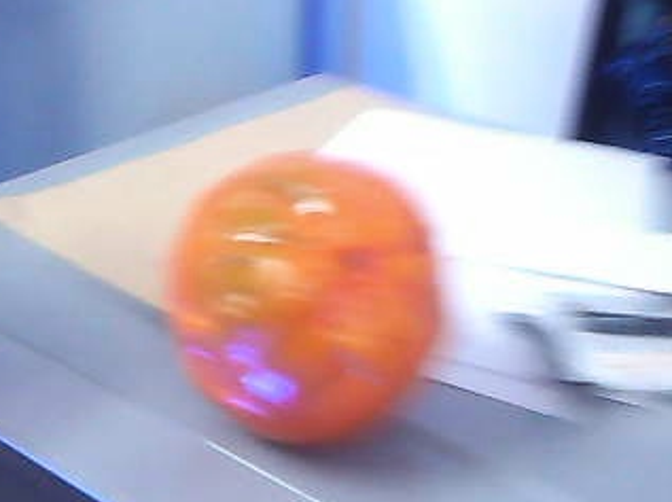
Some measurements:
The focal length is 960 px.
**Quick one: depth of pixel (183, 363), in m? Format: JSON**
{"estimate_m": 0.301}

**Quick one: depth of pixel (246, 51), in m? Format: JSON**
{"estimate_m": 0.782}

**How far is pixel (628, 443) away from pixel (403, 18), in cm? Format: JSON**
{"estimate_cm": 63.1}

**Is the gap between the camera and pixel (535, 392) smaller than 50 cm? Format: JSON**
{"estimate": true}

